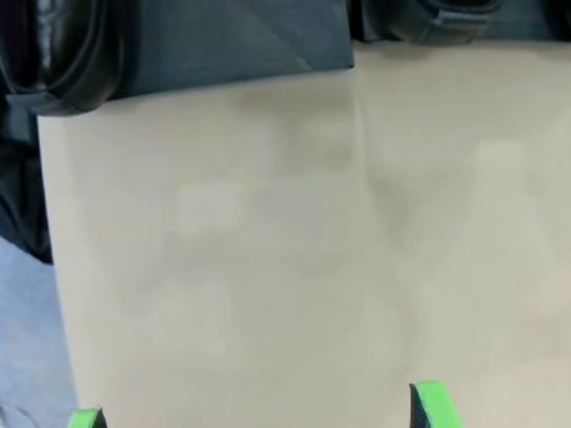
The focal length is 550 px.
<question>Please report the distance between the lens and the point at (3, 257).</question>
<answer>54.3 inches.</answer>
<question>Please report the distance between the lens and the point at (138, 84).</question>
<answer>13.8 inches.</answer>
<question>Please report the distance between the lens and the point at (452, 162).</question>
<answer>15.7 inches.</answer>
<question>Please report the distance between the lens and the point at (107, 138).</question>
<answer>16.5 inches.</answer>
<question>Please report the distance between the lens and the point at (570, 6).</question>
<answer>11.4 inches.</answer>
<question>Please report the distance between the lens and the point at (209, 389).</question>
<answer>17.0 inches.</answer>
